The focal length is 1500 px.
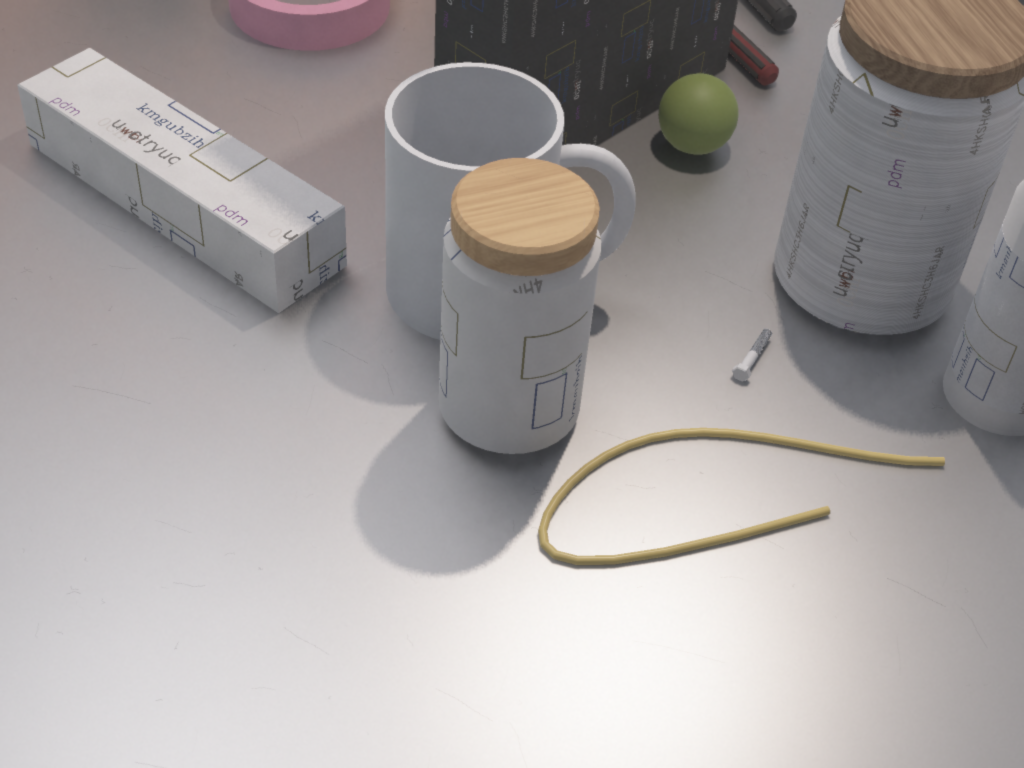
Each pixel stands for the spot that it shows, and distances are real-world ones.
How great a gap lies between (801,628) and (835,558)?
41 millimetres

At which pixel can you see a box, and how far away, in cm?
(186, 178), 71.4 cm

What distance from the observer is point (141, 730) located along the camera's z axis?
555mm

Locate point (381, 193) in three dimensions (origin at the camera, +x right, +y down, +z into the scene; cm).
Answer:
(-6.8, -9.9, 77.6)

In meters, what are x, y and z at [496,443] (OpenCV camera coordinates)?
(-0.007, 0.026, 0.646)

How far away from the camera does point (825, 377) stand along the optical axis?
2.303 feet

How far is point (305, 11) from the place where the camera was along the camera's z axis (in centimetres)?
84.5

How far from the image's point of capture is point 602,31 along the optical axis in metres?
0.76

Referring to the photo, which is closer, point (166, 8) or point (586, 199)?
point (586, 199)

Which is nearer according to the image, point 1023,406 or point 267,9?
point 1023,406

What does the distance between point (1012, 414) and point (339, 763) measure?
13.30 inches

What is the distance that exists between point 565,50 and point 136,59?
26.1cm

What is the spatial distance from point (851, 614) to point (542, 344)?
0.17 metres

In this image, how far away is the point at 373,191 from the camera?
777 mm

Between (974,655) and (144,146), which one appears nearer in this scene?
(974,655)

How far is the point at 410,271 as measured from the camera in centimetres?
68.4

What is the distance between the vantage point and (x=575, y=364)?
2.060ft

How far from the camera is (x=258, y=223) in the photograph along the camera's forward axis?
695 millimetres
